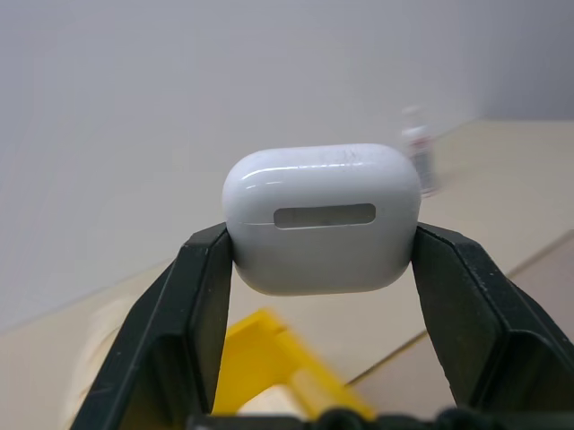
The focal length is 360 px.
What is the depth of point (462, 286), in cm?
6.9
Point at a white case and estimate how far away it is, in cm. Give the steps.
Location: (321, 217)
Endpoints: (227, 226), (417, 214)
Apparent size = √((417 − 227)² + (226 − 214)²) = 190 px
Real size ≈ 4.8 cm
Depth = focal length × real size ÷ apparent size = 360 × 4.8 ÷ 190 = 9.1 cm
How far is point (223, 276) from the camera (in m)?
0.088
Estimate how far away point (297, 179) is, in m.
0.085
